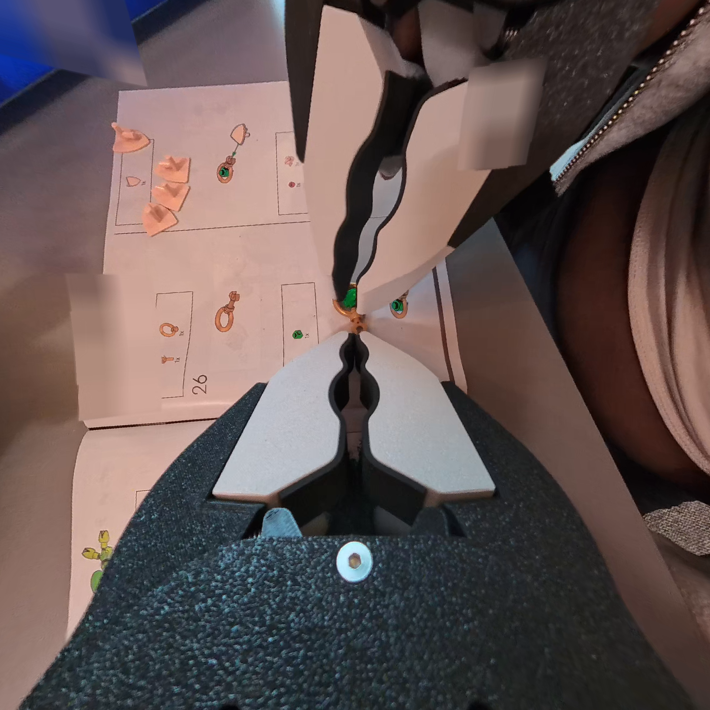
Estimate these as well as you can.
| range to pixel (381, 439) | 7.6 cm |
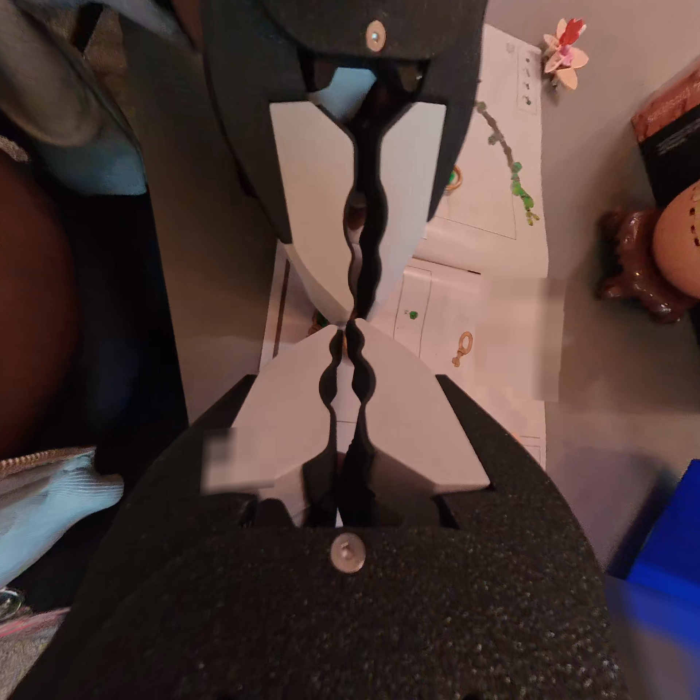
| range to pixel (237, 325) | 14.3 cm |
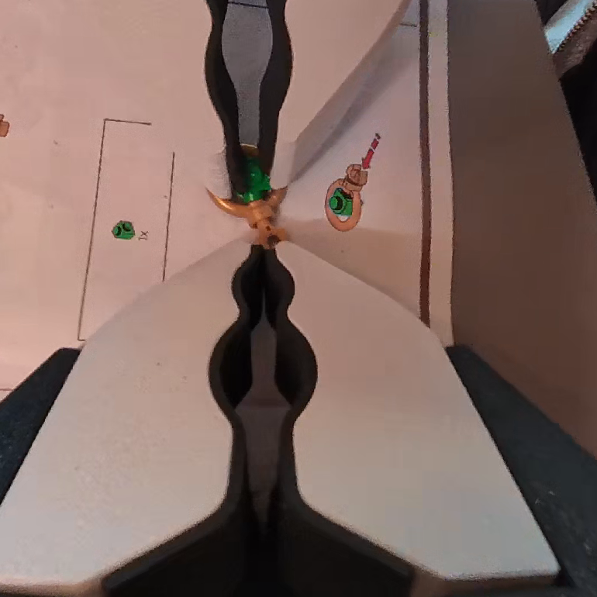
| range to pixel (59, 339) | 13.5 cm |
